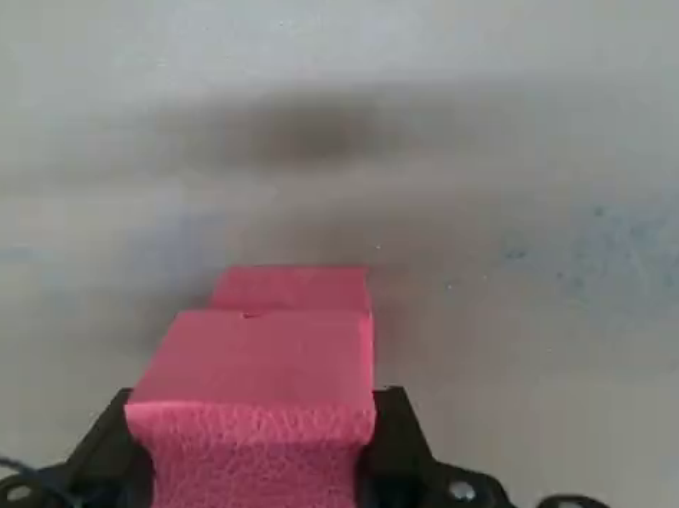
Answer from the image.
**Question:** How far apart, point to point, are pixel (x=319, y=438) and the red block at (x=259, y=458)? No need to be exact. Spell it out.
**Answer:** fourteen millimetres

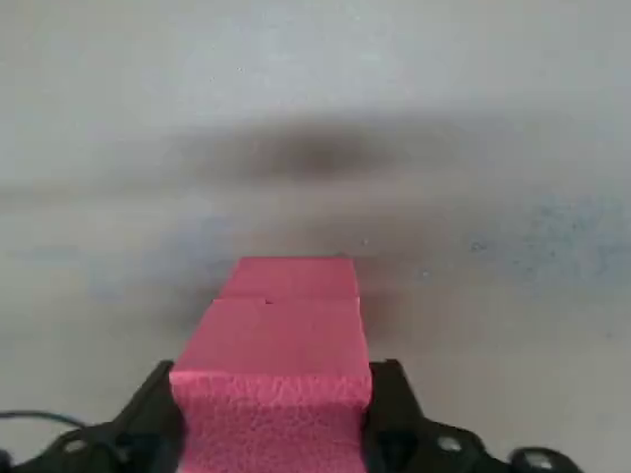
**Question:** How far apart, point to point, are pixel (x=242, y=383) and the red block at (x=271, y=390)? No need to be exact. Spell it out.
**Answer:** eight millimetres

